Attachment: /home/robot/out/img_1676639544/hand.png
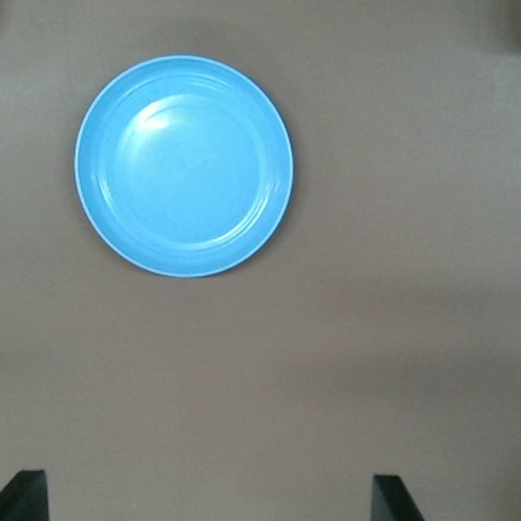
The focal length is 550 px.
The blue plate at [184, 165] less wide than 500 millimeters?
yes
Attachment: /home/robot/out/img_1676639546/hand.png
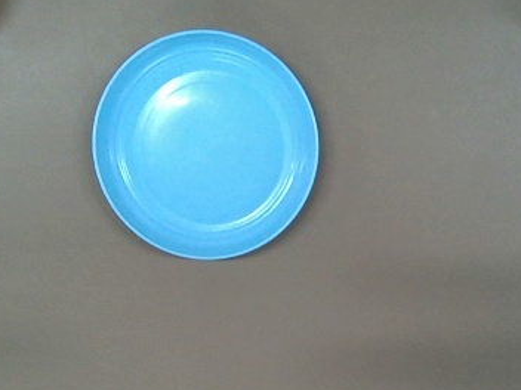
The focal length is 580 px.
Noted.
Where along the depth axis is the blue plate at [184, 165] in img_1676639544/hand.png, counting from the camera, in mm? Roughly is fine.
521
